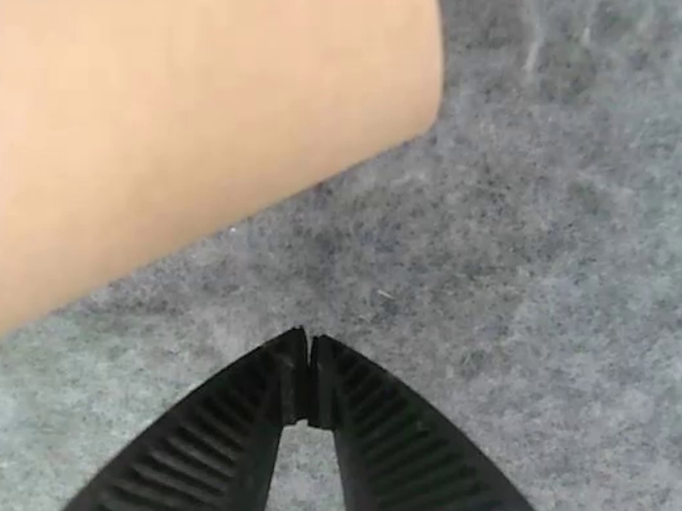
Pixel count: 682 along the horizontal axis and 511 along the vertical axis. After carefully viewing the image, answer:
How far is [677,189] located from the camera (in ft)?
0.431

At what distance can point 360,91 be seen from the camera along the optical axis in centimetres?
8.1

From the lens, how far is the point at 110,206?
0.247ft

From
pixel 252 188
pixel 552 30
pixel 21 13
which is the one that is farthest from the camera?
pixel 552 30

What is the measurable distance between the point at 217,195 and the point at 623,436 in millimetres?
119

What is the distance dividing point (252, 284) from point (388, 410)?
46 mm

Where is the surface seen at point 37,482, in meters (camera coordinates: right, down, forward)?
(-0.073, 0.054, 0.143)

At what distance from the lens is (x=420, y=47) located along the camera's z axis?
0.080 meters

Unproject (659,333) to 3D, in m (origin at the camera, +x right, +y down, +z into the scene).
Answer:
(0.075, 0.018, 0.139)

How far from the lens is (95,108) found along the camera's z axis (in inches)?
2.68

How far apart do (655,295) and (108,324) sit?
126 millimetres

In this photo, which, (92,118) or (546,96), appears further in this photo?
(546,96)

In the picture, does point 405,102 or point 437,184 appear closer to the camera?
point 405,102

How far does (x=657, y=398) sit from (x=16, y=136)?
0.473 feet

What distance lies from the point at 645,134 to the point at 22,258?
12.2 centimetres

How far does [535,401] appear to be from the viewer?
0.142 m

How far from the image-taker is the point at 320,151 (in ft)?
0.280

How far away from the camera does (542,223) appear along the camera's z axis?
0.436ft

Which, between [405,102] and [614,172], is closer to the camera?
[405,102]

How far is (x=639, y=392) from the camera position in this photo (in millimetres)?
142

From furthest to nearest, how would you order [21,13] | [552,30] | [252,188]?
[552,30], [252,188], [21,13]

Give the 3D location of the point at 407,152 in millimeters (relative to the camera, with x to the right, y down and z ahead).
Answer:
(14, -23, 129)

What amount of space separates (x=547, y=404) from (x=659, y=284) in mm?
38
